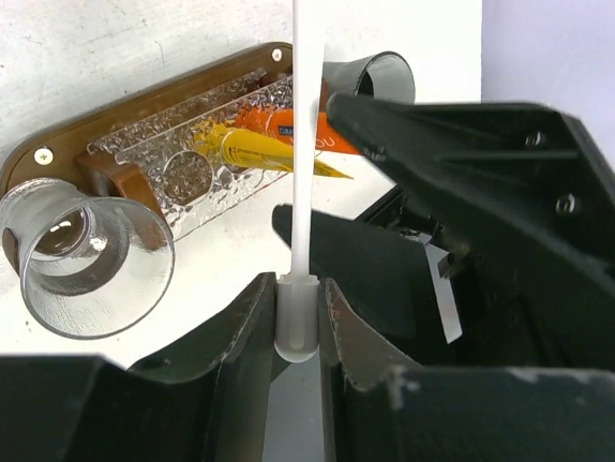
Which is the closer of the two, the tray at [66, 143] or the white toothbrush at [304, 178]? The white toothbrush.
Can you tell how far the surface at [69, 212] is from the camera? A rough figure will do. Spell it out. Two hundred twenty-one millimetres.
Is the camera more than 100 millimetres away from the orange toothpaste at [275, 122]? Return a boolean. True
